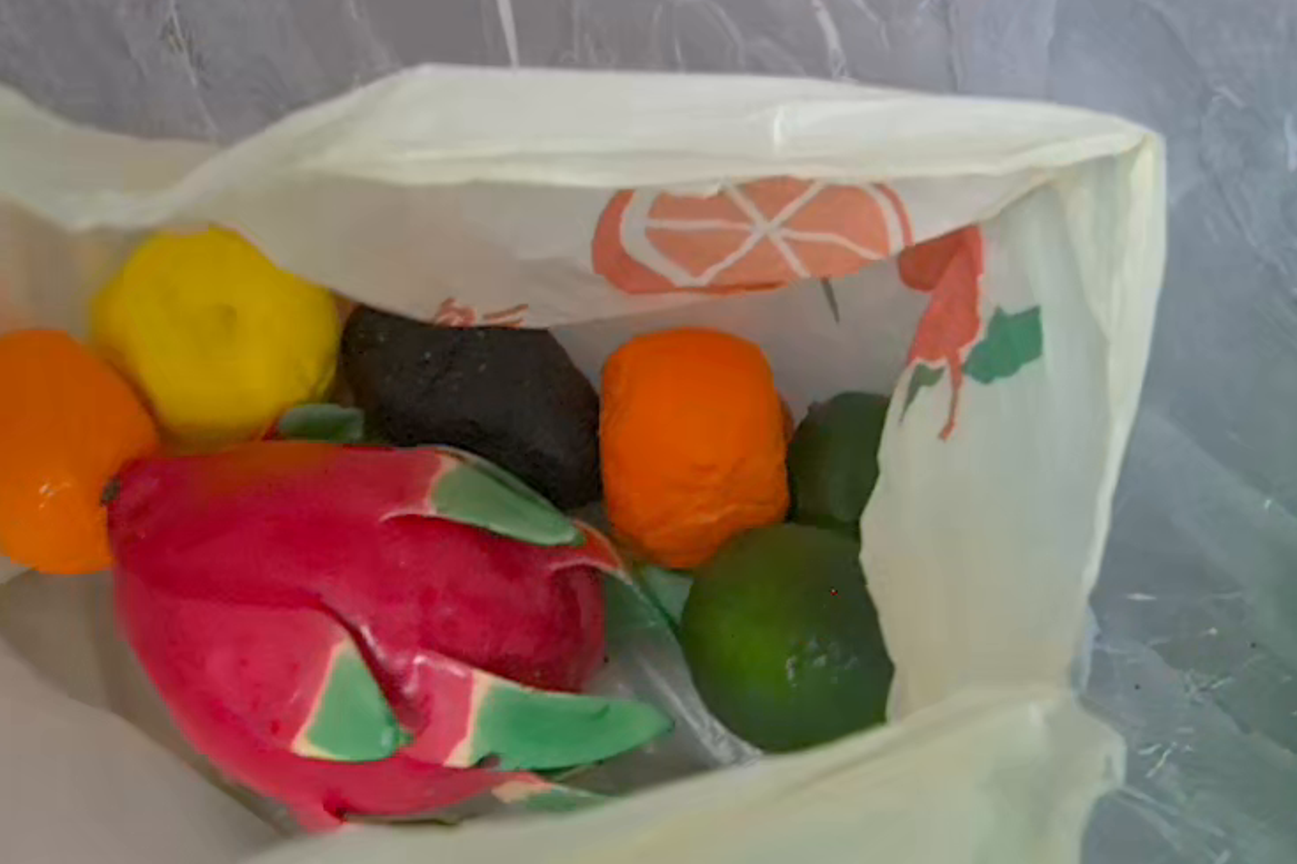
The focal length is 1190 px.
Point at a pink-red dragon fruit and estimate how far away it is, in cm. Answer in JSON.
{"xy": [334, 633], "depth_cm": 27.0}
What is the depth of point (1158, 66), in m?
0.506
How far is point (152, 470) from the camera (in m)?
0.295
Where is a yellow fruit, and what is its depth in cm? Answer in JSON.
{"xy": [219, 333], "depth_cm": 31.2}
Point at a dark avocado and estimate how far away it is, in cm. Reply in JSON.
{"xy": [476, 403], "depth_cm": 33.6}
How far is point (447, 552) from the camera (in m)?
0.285
